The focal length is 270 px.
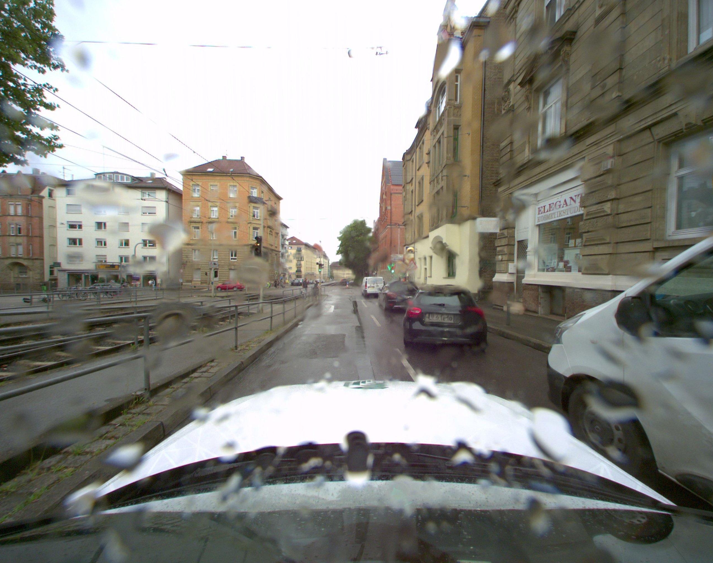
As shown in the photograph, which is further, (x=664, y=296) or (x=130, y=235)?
(x=130, y=235)

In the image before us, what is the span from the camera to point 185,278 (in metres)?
46.9

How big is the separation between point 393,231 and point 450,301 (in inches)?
1920

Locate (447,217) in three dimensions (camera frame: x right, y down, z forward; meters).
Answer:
(5.51, -3.78, 16.04)

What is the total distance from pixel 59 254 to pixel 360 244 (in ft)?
195

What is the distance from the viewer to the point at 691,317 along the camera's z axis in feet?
5.15

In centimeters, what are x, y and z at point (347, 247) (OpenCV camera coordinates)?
(-259, -1000, 7961)

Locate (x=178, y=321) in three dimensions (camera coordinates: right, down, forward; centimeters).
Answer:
(-716, 161, 1105)

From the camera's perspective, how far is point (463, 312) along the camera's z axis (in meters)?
5.41

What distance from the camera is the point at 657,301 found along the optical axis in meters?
1.67

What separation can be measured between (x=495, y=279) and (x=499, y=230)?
2081mm

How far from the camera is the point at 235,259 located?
47.4 m

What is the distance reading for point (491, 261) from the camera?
14.8 metres

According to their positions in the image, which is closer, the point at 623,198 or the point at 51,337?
the point at 623,198

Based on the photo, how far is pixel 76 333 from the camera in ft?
28.3

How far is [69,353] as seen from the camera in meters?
6.51

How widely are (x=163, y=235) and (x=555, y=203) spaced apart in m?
54.8

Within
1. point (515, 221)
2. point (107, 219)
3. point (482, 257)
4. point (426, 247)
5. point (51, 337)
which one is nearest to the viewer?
point (51, 337)

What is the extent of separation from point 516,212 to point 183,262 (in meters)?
50.9

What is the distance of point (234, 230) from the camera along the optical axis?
4730 cm

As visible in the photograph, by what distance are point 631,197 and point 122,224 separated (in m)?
61.6

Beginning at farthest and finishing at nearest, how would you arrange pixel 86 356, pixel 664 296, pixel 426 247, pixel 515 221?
pixel 426 247 → pixel 515 221 → pixel 86 356 → pixel 664 296

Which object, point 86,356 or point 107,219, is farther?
point 107,219
